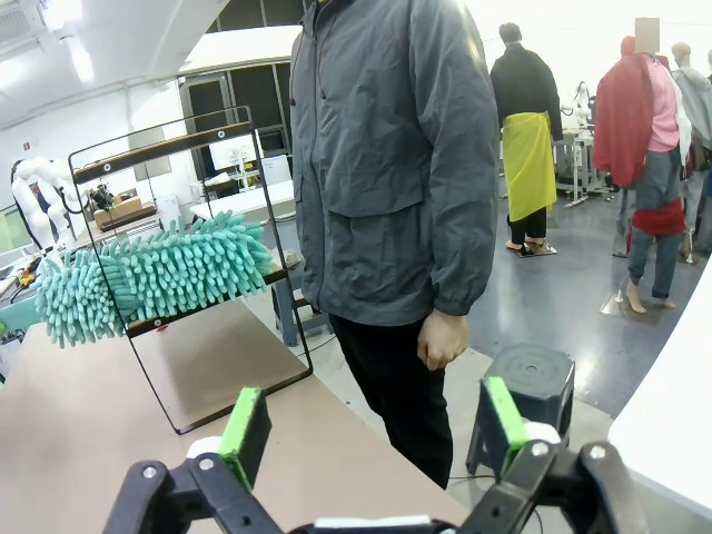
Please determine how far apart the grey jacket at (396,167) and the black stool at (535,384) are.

806 millimeters

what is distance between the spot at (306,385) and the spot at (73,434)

376 millimeters

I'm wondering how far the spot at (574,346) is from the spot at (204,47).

6126 millimeters

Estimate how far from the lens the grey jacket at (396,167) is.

608 millimeters

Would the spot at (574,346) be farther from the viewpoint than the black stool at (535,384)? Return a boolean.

true

